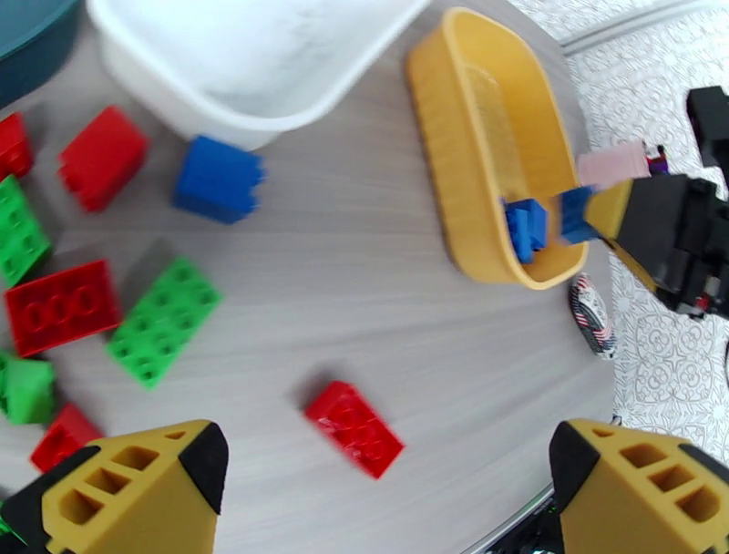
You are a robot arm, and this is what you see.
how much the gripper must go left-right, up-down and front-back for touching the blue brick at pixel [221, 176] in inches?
3.0 inches left, 1.7 inches up, 4.6 inches forward.
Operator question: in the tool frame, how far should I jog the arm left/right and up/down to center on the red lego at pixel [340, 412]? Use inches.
0.9 inches left, 3.4 inches down.
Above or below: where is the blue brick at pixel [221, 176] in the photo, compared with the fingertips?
Above.
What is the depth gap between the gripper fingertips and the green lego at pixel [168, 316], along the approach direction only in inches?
3.0 inches.
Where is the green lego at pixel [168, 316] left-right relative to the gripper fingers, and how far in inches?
4.0 inches left.
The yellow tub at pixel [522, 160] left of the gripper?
No.
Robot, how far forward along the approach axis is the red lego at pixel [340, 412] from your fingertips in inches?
3.6 inches.
